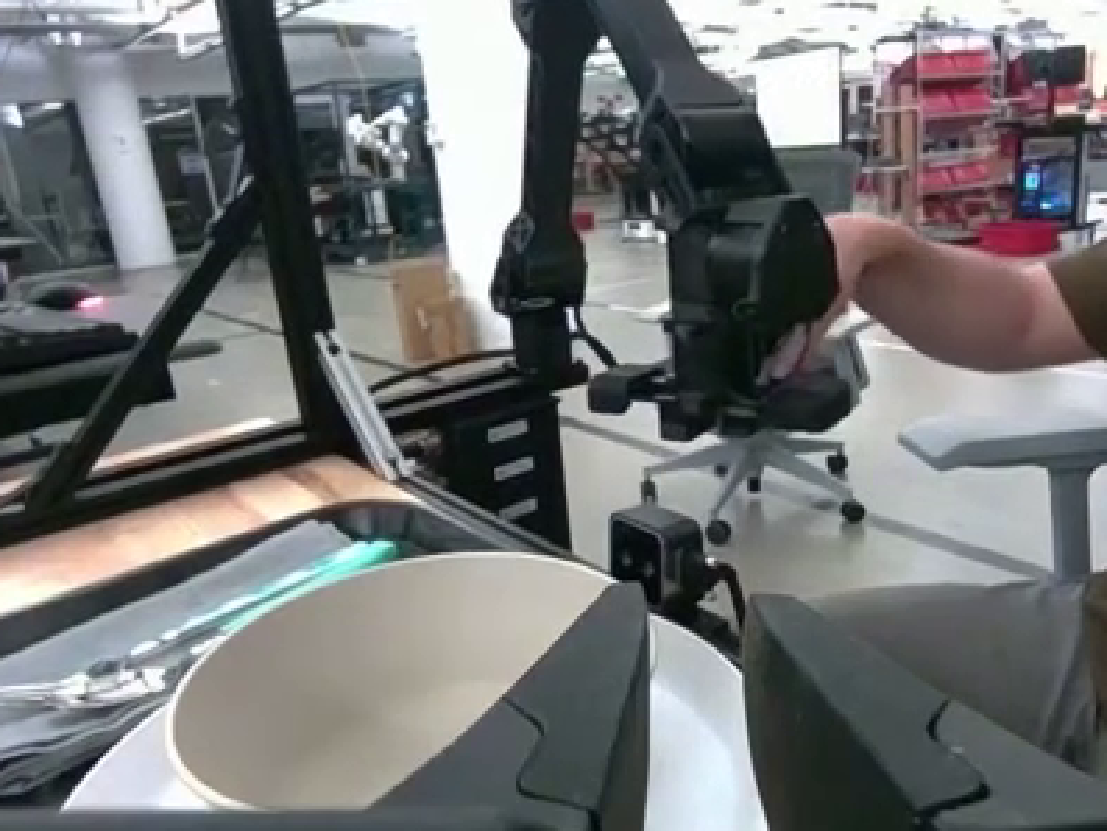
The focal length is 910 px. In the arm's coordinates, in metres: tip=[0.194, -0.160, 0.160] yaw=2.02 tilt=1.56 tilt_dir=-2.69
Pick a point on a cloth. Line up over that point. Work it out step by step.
Cloth: pixel (1, 748)
Spot straight below the gripper: below the picture
Offset right in the picture ≈ -0.290 m
Offset up in the picture ≈ 0.221 m
Picture right, in the arm's axes = (cos(yaw), sin(yaw)) = (cos(2.02), sin(2.02)) = (-0.434, 0.901)
Picture up, in the arm's axes = (-sin(yaw), cos(yaw)) = (-0.901, -0.434)
Move = offset right × picture right + offset up × picture up = -0.290 × (-0.434, 0.901) + 0.221 × (-0.901, -0.434) = (-0.073, -0.357) m
Goal = tip + move = (0.194, -0.160) + (-0.073, -0.357) = (0.121, -0.517) m
Length of the move = √((-0.073)² + (-0.357)²) = 0.364 m
Already lined up (within 0.02 m)? 0.364 ≥ 0.02, so no
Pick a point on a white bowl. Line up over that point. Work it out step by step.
White bowl: pixel (341, 690)
Spot straight below the gripper: below the picture
Offset right in the picture ≈ -0.140 m
Offset up in the picture ≈ 0.231 m
Picture right, in the arm's axes = (cos(yaw), sin(yaw)) = (cos(2.02), sin(2.02)) = (-0.434, 0.901)
Picture up, in the arm's axes = (-sin(yaw), cos(yaw)) = (-0.901, -0.434)
Move = offset right × picture right + offset up × picture up = -0.140 × (-0.434, 0.901) + 0.231 × (-0.901, -0.434) = (-0.147, -0.226) m
Goal = tip + move = (0.194, -0.160) + (-0.147, -0.226) = (0.047, -0.386) m
Length of the move = √((-0.147)² + (-0.226)²) = 0.270 m
Already lined up (within 0.02 m)? 0.270 ≥ 0.02, so no
